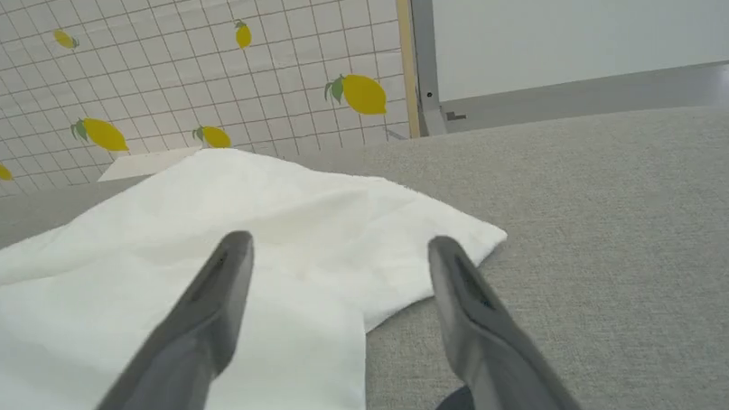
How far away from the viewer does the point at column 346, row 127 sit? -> Somewhere near 0.930 m.
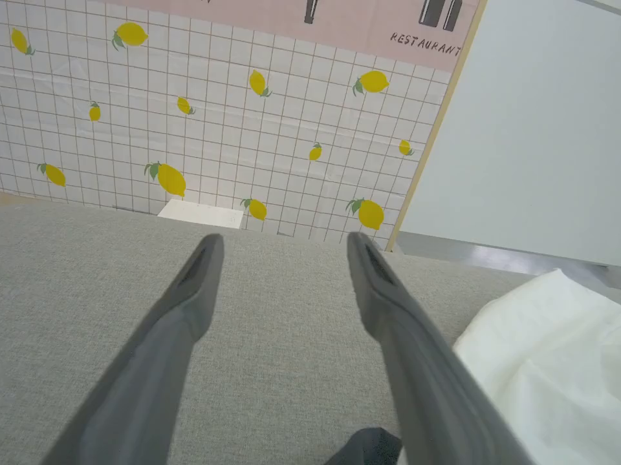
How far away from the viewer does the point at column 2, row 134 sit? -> Somewhere near 0.766 m.
